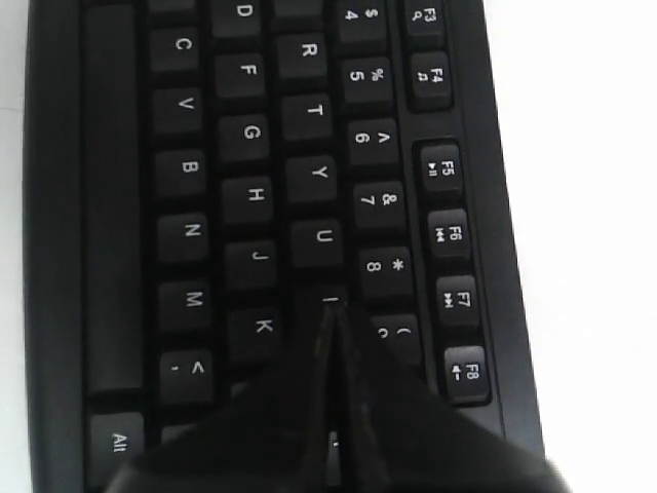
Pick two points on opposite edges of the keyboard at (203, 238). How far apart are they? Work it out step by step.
Real span ≈ 13.9 cm
Edges: (25, 248), (509, 221)
Span in pixels = √((509 - 25)² + (248 - 221)²) = 485 px
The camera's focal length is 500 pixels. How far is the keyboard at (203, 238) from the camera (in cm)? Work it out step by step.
Distance from the camera = focal length · real span / span in pixels = 500 · 13.9 / 485 = 14.3 cm
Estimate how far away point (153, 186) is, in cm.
14.4
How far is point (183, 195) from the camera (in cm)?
14.3
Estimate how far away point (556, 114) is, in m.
0.17
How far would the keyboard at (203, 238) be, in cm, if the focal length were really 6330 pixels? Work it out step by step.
Distance from the camera = focal length · real span / span in pixels = 6330 · 13.9 / 485 = 181.4 cm
